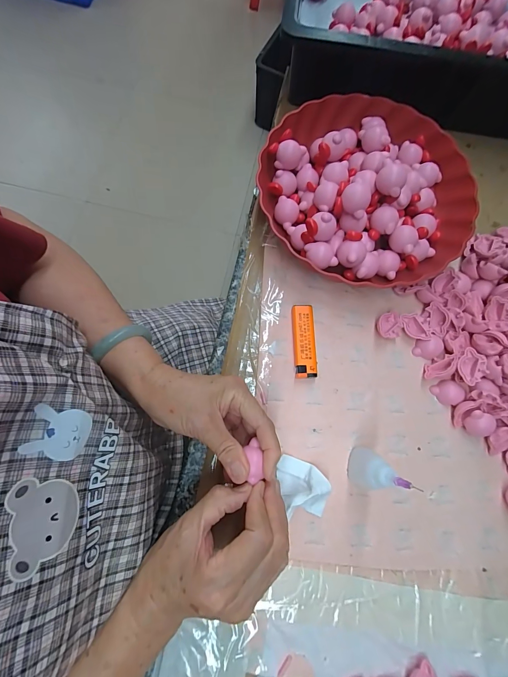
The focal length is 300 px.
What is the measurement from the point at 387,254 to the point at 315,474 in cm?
25.1

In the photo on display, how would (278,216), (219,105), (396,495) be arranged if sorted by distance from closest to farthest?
(396,495)
(278,216)
(219,105)

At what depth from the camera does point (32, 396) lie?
0.582 feet

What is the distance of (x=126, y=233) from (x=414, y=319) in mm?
1341

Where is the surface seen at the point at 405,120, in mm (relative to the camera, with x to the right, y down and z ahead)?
(191, -275, 377)

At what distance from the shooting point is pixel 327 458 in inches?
12.11

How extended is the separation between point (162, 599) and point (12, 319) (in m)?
0.211

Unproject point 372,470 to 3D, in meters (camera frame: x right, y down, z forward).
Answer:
(0.103, 0.114, 0.260)

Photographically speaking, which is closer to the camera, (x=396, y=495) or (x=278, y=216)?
(x=396, y=495)

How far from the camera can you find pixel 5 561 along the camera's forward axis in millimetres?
163

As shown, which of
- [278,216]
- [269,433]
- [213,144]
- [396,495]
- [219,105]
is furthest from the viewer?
[213,144]

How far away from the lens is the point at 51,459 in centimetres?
18.8

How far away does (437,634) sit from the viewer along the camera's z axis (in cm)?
27.5

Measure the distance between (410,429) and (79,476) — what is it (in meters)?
0.308

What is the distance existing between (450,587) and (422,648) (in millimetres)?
57

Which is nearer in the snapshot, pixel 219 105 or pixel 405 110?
pixel 405 110

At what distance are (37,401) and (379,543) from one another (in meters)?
0.321

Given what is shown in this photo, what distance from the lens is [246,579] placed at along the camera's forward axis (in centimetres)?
19.7

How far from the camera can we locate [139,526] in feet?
0.777

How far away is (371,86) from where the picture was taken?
384mm

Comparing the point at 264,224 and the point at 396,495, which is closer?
the point at 396,495

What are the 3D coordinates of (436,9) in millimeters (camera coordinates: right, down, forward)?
(265, -476, 433)

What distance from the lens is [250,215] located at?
38.2cm
